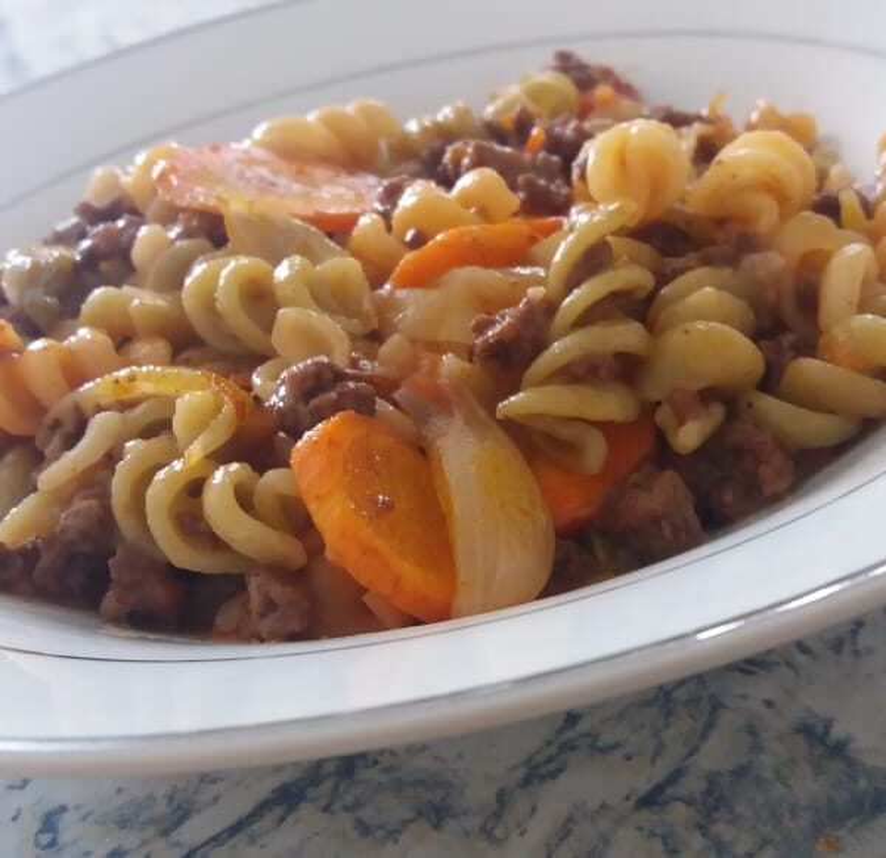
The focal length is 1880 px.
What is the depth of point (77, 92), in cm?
36.8
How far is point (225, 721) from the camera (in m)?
0.205
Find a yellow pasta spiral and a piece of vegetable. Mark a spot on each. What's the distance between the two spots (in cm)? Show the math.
Yellow pasta spiral: pixel (573, 346), depth ≈ 25.6 cm
Piece of vegetable: pixel (483, 498), depth ≈ 24.5 cm
Gap in the image plane ≈ 2.4 cm
Depth gap = 25.6 - 24.5 = 1.1 cm
Distance = sqrt(gap in the image plane^2 + depth gap^2) = sqrt(2.4^2 + 1.1^2) = 2.6 cm
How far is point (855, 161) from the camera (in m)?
0.312
